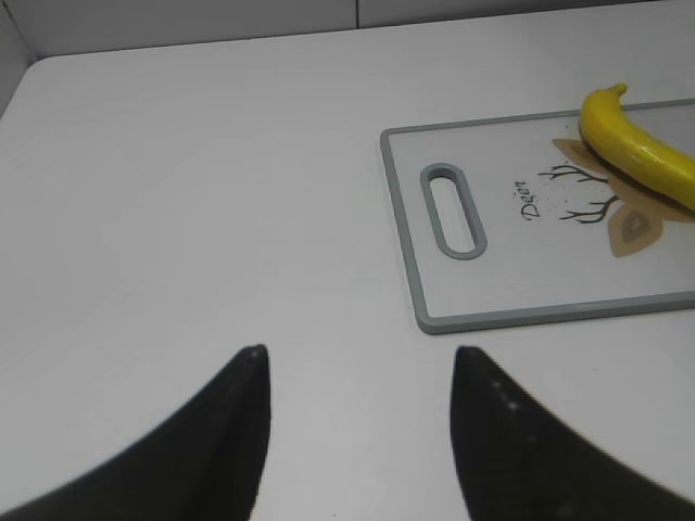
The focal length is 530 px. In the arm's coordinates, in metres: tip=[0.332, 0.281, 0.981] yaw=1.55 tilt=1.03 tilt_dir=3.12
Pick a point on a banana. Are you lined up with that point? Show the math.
Banana: at (647, 160)
Going straight down, the gripper lands: below the image
Offset right in the image ≈ 0.232 m
Offset up in the image ≈ 0.272 m
Image right, in the arm's axes = (cos(yaw), sin(yaw)) = (cos(1.55), sin(1.55)) = (0.021, 1.000)
Image up, in the arm's axes = (-sin(yaw), cos(yaw)) = (-1.000, 0.021)
Move = offset right × image right + offset up × image up = 0.232 × (0.021, 1.000) + 0.272 × (-1.000, 0.021) = (-0.267, 0.238) m
Target = tip + move = (0.332, 0.281) + (-0.267, 0.238) = (0.065, 0.519) m
Length of the move = √((-0.267)² + 0.238²) = 0.358 m
Lined up (within 0.02 m)? 0.358 ≥ 0.02, so no
